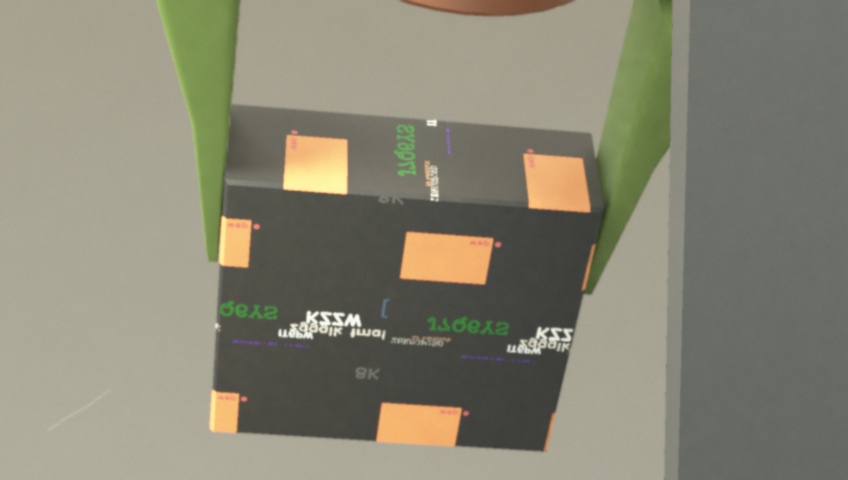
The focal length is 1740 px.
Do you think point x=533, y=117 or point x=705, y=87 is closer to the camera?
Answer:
Point x=705, y=87.
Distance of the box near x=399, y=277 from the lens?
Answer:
375 mm.
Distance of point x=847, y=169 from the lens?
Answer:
218 mm.
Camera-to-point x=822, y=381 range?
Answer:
242 mm.
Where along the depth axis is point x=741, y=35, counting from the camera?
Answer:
202 mm.
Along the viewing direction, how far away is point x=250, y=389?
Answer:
396 mm.
